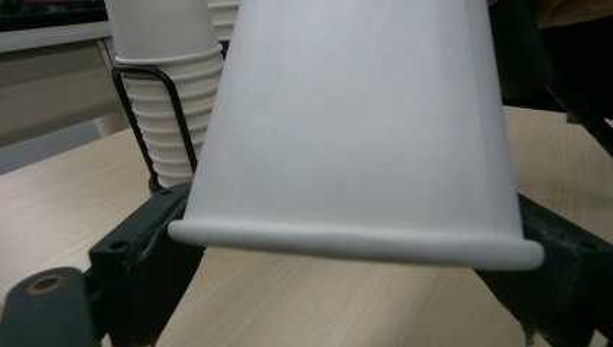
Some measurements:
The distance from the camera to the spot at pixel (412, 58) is 69mm.
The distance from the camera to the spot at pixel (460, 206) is 61mm.
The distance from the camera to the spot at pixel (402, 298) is 199mm.
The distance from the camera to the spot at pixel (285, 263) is 231mm.
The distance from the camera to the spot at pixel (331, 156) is 67mm.
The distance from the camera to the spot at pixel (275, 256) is 237mm.
